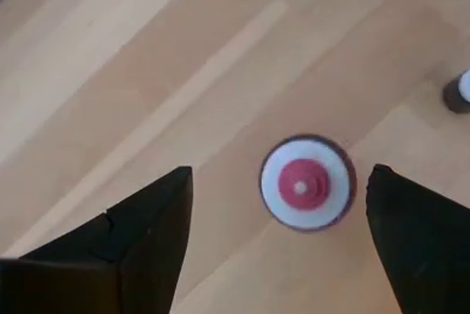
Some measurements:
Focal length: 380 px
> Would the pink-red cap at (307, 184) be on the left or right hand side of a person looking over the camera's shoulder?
right
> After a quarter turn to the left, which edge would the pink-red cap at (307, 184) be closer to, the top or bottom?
top
